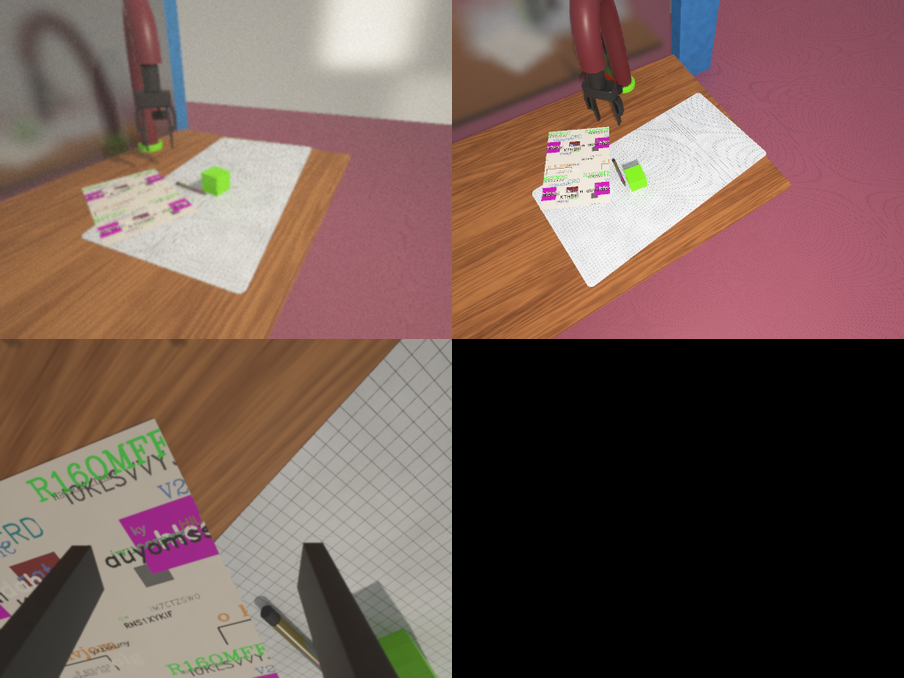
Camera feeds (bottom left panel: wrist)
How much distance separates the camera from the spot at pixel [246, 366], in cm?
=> 13.4 centimeters
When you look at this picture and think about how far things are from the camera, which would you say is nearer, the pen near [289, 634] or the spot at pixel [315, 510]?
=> The spot at pixel [315, 510]
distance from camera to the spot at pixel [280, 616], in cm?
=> 20.4 centimeters
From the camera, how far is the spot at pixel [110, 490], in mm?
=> 164 millimeters
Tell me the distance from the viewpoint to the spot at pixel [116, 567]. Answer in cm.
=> 19.1 centimeters
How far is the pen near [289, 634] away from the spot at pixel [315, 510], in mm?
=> 97 millimeters
